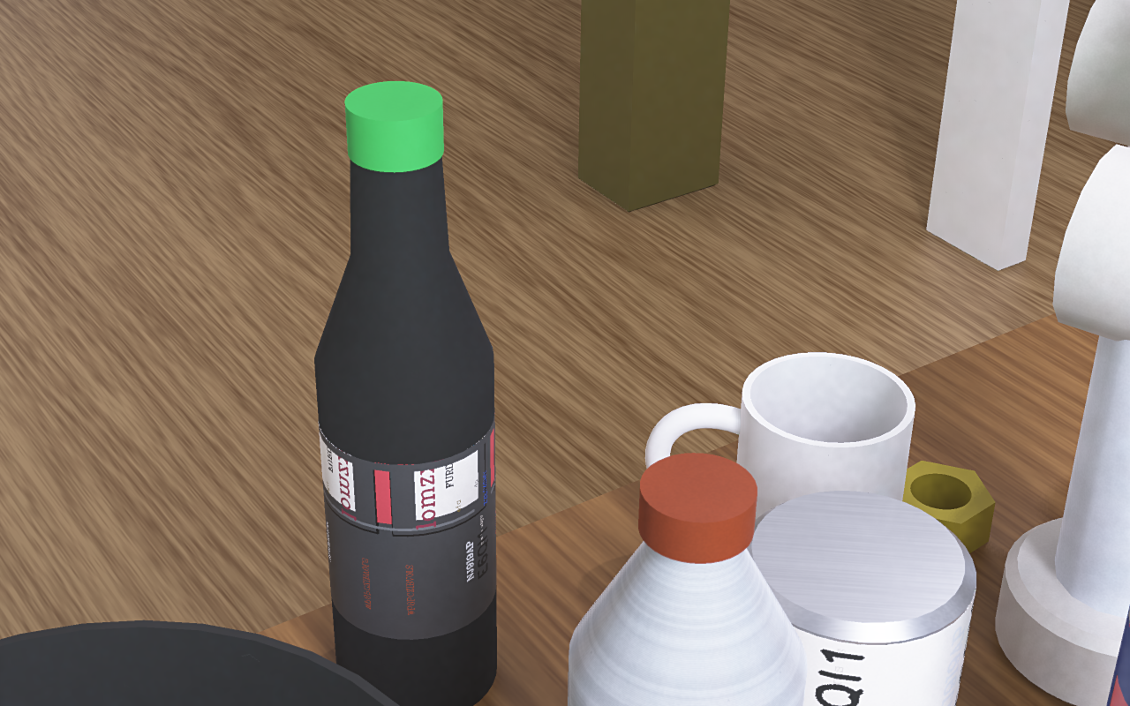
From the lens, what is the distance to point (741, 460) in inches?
27.79

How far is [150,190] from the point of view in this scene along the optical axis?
233.2 cm

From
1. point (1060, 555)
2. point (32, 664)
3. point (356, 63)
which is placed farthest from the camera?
point (356, 63)

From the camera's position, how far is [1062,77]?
2679mm

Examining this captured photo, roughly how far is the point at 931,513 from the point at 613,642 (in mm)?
291

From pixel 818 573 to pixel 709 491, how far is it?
109 millimetres

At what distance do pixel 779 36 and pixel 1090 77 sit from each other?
2.158 m

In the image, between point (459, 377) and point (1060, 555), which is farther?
point (1060, 555)

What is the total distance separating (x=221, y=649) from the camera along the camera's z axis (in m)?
0.521

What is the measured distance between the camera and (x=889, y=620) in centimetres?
53.4

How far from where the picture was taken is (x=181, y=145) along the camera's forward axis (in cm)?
244.6

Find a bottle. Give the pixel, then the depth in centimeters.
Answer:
(407, 423), 58.1 centimeters

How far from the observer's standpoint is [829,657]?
0.538m

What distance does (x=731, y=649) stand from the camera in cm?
46.2

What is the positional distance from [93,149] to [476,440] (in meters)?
1.952

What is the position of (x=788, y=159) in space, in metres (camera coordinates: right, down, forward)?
(0.302, -0.262, 2.432)

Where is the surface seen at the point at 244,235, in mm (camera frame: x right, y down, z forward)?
(-396, -146, 2232)

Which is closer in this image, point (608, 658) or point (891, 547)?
point (608, 658)
